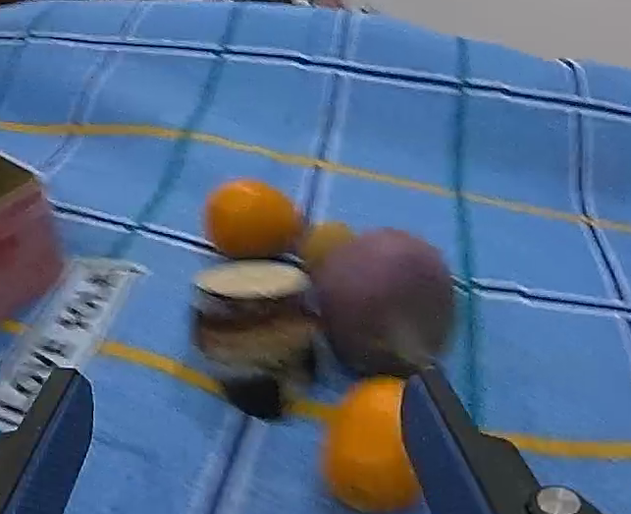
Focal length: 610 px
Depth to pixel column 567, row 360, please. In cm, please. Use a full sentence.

The camera is separated from pixel column 567, row 360 by 22.3 cm.

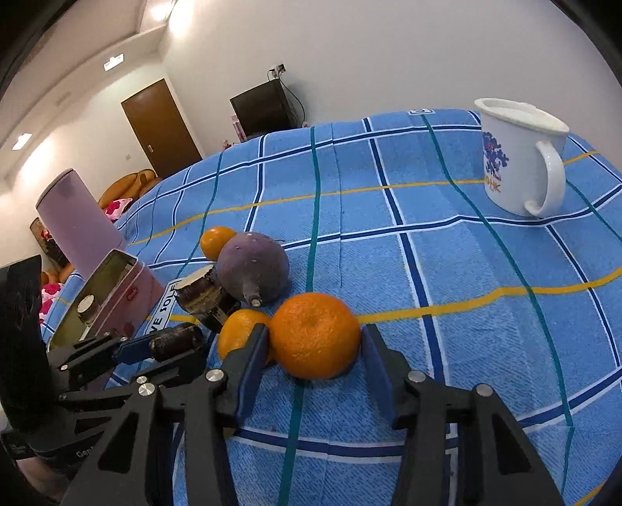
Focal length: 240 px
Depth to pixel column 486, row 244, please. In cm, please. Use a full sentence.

The camera is separated from pixel column 486, row 244 by 14.2 cm.

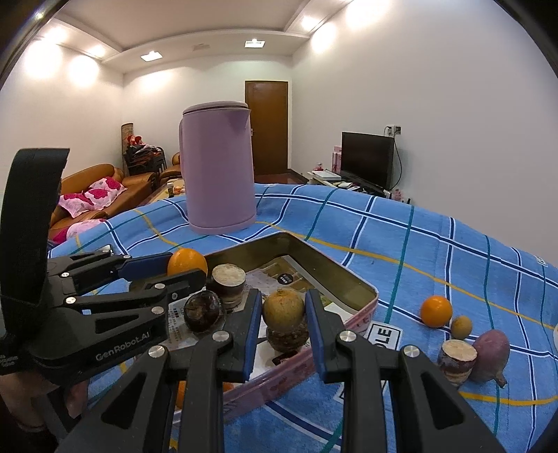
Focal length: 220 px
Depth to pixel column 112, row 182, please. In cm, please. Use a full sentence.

The camera is separated from pixel column 112, row 182 by 210.6 cm.

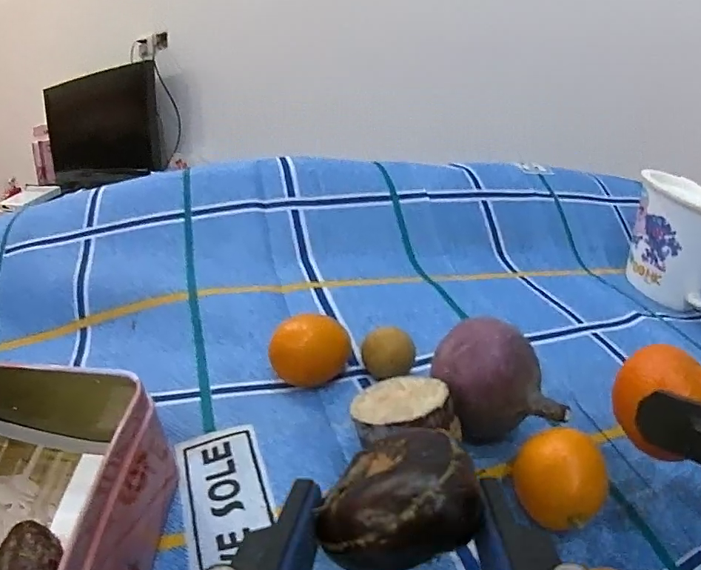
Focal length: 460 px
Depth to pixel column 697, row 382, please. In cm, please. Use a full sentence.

The camera is separated from pixel column 697, row 382 by 12.4 cm.

